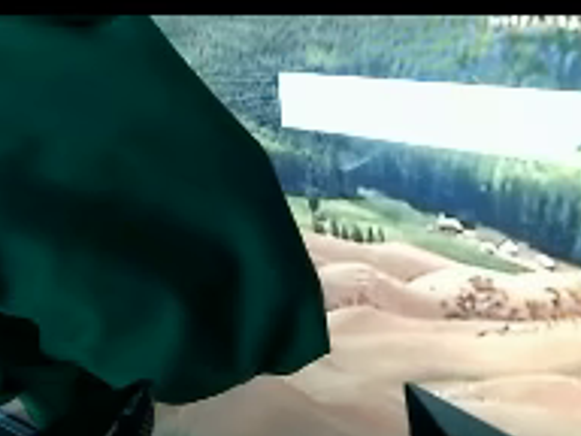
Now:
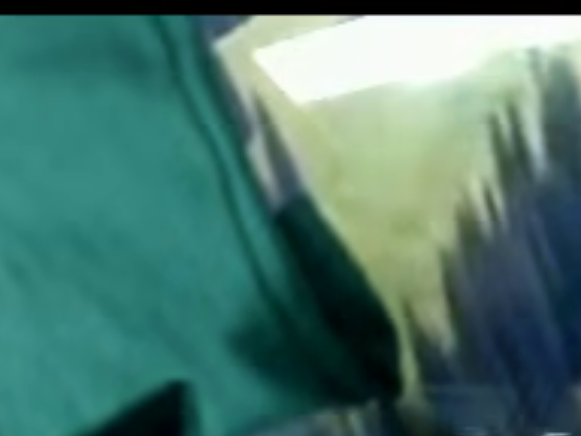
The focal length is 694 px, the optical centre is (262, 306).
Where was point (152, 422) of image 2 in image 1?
on the gripper
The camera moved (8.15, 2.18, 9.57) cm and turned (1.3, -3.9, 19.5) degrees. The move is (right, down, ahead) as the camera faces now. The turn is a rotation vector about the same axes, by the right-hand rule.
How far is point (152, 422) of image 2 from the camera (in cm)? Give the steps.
In image 1: it moves with the camera, so can't triangulate
Depth by eye ~ 13.7 cm
